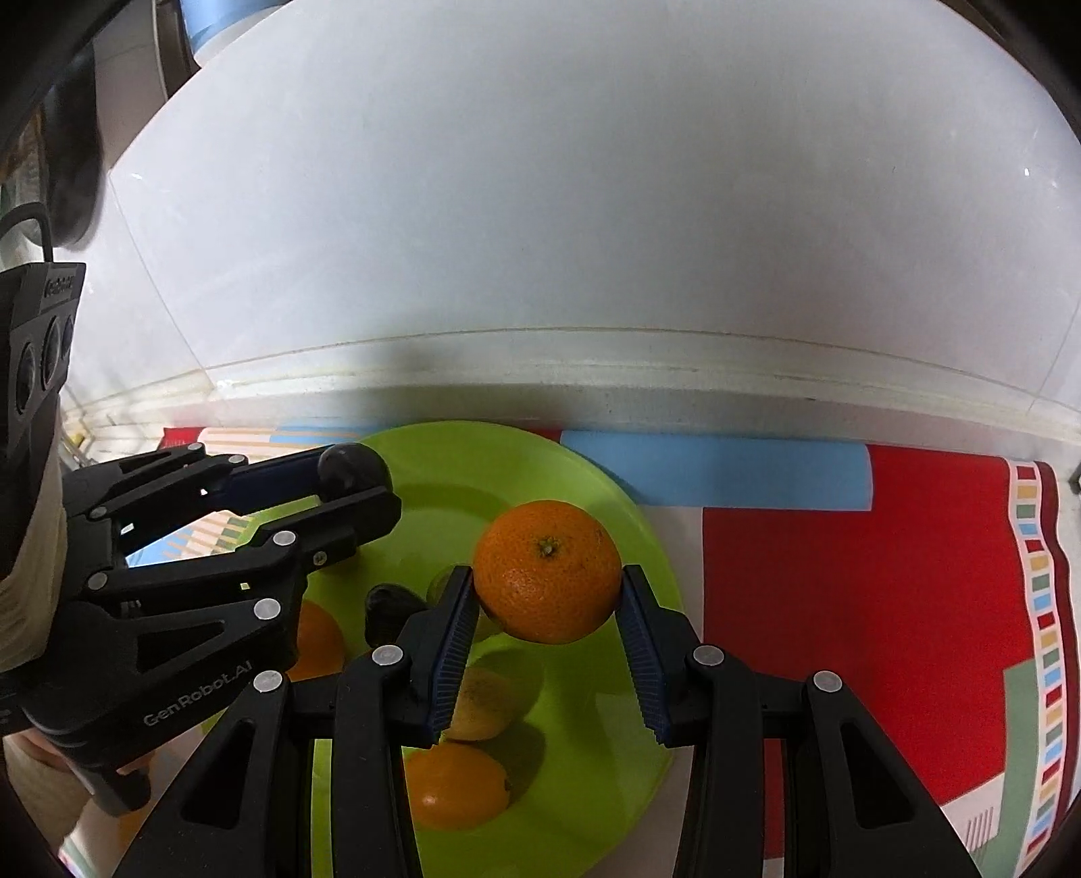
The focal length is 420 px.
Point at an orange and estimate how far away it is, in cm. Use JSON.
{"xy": [546, 562], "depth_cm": 10.2}
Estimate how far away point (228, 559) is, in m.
0.083
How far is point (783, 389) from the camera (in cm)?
16.0
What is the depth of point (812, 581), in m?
0.143
